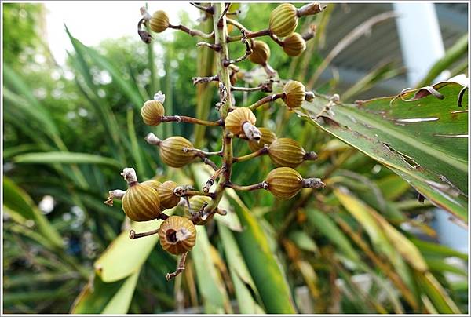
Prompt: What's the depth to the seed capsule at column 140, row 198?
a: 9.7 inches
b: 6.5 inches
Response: a: 9.7 inches

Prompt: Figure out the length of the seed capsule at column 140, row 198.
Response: 0.9 inches

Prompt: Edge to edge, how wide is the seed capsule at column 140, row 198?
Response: 0.6 inches

